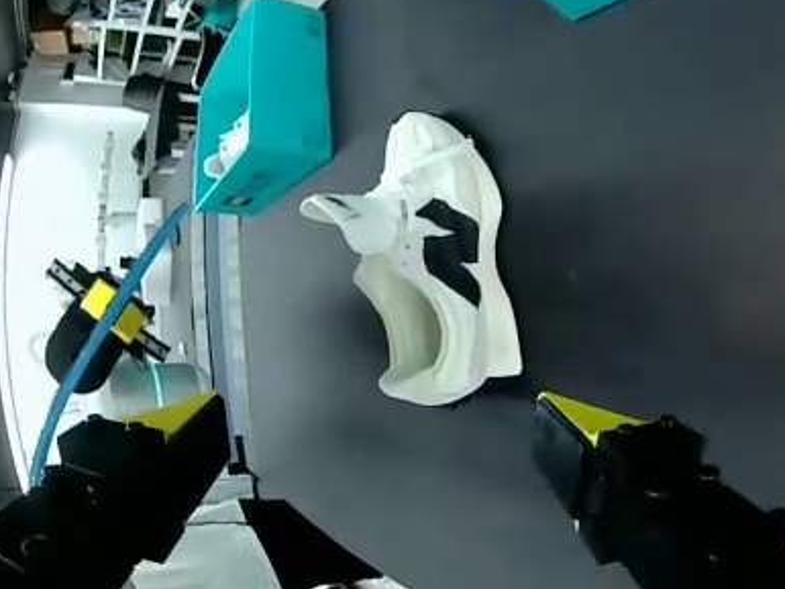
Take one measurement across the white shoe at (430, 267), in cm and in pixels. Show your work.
Real size ≈ 21.2 cm
Opposite edges: (385, 168), (483, 383)
Apparent size = √((483 − 385)² + (383 − 168)²) = 236 px
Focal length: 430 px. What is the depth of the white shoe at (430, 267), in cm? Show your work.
Distance from the camera = focal length × real size ÷ apparent size = 430 × 21.2 ÷ 236 = 38.6 cm
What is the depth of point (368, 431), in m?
0.56
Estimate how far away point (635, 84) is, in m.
0.28
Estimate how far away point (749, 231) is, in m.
0.21
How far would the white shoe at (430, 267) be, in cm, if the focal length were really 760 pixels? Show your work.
Distance from the camera = focal length × real size ÷ apparent size = 760 × 21.2 ÷ 236 = 68.3 cm
